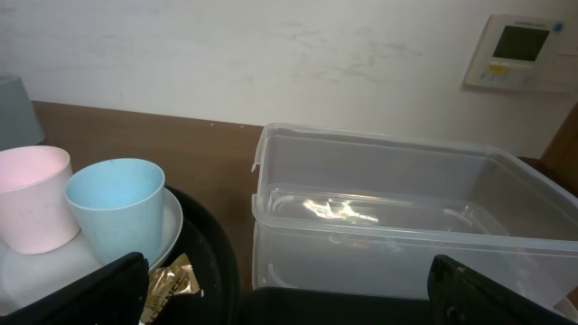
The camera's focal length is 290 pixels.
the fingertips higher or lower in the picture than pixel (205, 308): higher
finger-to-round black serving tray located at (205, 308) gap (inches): 7.8
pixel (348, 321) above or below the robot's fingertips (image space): below
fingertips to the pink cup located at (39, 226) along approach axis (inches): 5.3
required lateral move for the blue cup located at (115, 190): left
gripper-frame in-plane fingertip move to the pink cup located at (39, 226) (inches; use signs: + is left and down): 8.6, 3.4
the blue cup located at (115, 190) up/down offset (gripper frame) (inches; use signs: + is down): 2.9
